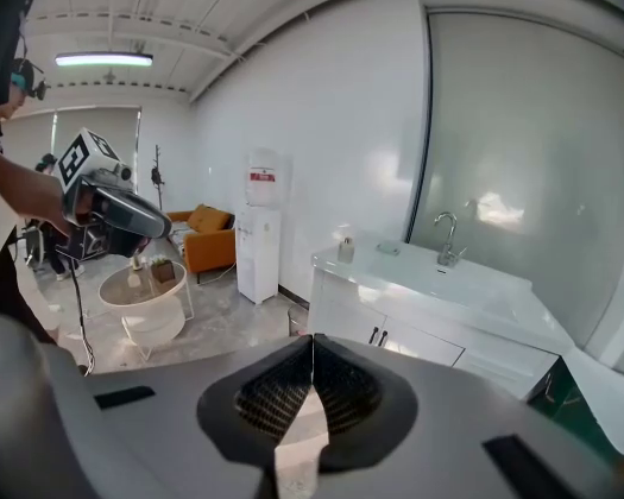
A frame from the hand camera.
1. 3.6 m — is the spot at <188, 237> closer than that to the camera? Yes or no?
yes
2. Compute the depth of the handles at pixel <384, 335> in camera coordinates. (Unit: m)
Approximately 0.60 m.
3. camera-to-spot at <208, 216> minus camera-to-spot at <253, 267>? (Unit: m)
The spot at <208, 216> is farther by 0.76 m.
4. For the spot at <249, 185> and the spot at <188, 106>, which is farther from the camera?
The spot at <188, 106> is further away.
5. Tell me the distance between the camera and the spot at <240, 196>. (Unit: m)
Around 1.41 m.
